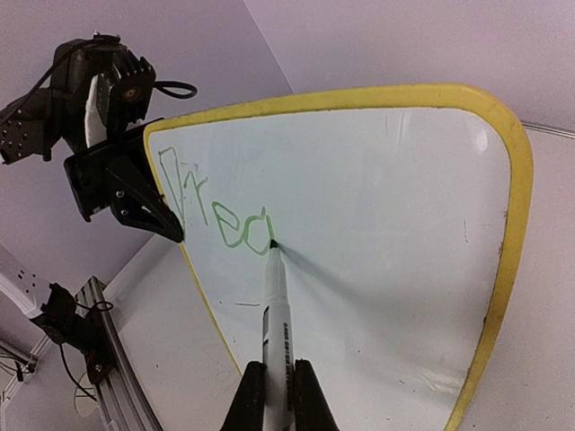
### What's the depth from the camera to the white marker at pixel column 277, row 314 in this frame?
Measured from the camera, the white marker at pixel column 277, row 314 is 10.1 centimeters away.

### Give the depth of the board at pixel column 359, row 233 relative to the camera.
The board at pixel column 359, row 233 lies at roughly 10.6 centimeters from the camera.

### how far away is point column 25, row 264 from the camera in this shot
The z-distance from the camera to point column 25, row 264 is 54.1 centimeters.

